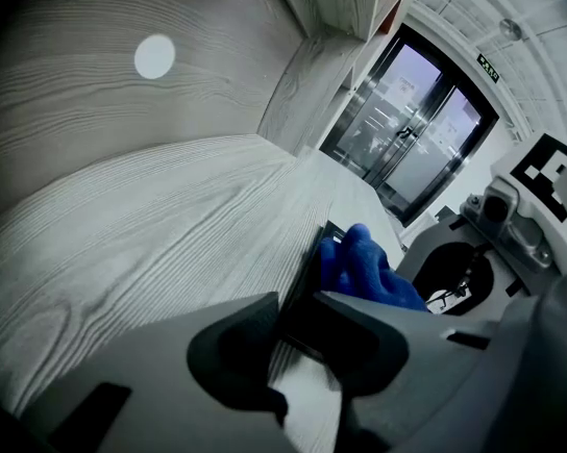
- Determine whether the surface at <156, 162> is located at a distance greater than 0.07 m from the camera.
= Yes
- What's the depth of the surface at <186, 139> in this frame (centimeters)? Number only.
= 21.0
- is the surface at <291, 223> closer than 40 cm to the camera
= Yes
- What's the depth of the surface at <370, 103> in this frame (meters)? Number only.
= 1.530
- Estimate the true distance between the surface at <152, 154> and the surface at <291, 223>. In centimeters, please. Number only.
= 19.5
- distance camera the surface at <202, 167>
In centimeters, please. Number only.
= 18.2
